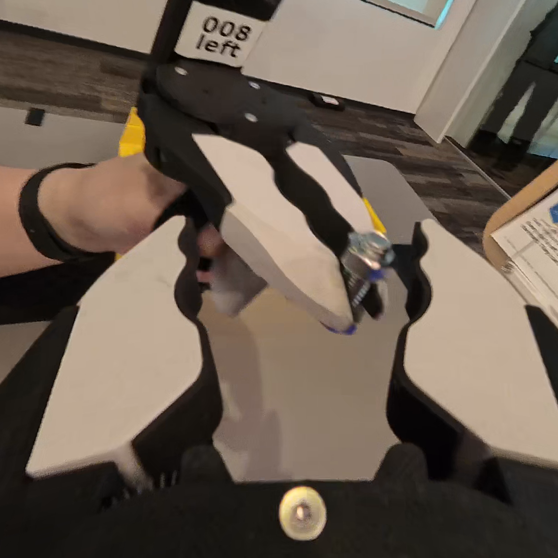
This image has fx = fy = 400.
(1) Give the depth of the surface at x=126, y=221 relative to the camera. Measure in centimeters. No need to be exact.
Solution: 21 cm
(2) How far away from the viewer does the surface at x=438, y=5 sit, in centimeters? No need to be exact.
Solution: 277 cm
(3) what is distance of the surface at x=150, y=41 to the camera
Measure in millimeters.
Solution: 2437 mm
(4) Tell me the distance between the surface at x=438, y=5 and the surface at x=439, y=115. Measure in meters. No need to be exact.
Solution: 0.84 m
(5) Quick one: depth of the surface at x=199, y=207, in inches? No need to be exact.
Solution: 6 in
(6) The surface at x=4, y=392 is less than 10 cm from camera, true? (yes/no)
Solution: yes
